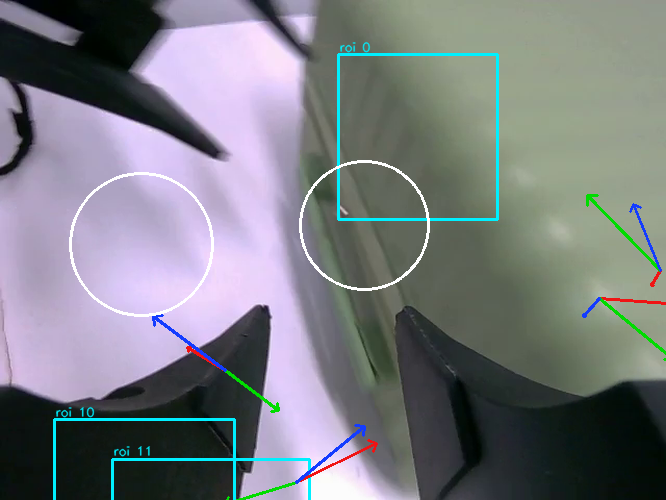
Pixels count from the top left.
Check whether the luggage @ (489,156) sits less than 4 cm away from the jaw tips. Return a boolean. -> false
